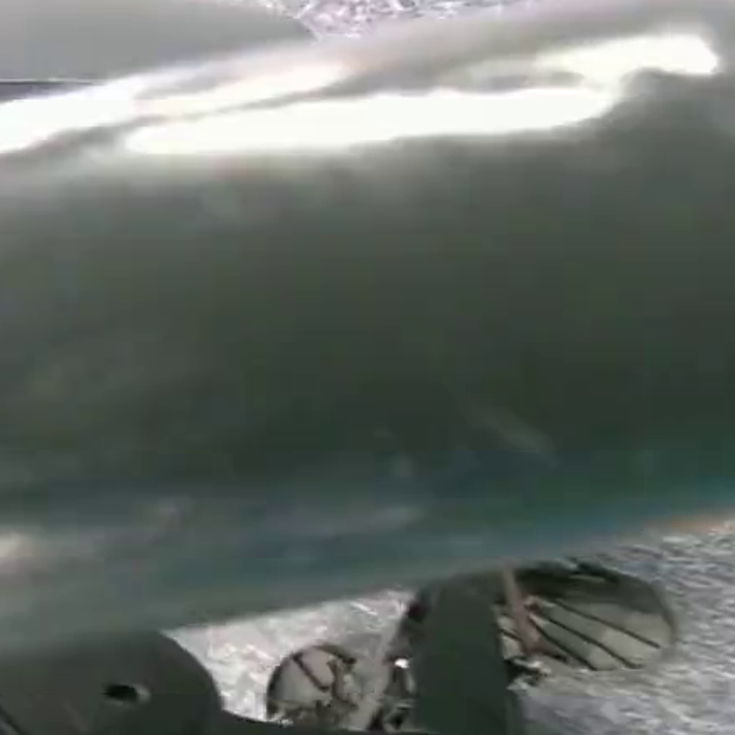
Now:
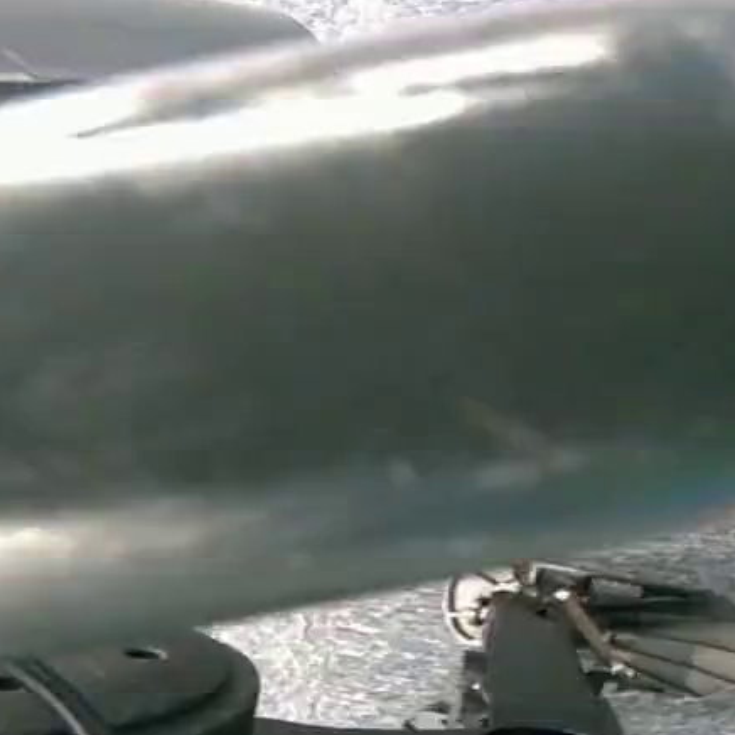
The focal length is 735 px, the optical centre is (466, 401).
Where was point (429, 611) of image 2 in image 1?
hidden
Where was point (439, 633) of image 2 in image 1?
hidden
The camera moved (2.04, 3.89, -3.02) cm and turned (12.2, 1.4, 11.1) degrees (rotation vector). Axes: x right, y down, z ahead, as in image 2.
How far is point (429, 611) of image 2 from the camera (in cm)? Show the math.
Match in image 1: hidden, so can't triangulate
Depth by eye ≈ 23.7 cm
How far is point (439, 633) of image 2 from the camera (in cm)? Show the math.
Match in image 1: hidden, so can't triangulate
Depth by eye ≈ 23.7 cm
